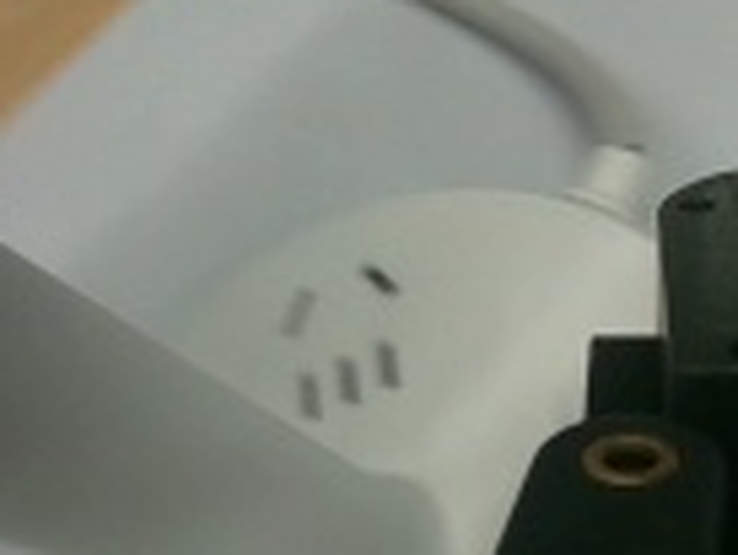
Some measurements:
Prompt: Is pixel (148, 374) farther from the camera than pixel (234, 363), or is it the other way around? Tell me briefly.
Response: That would be pixel (234, 363).

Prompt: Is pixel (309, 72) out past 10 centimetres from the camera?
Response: Yes.

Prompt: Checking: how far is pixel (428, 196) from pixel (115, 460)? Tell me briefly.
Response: Close to 7.9 centimetres.

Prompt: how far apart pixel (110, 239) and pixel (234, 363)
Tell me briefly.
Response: It comes to 8.4 centimetres.

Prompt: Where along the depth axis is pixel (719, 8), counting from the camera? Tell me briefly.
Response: Close to 20.5 centimetres.

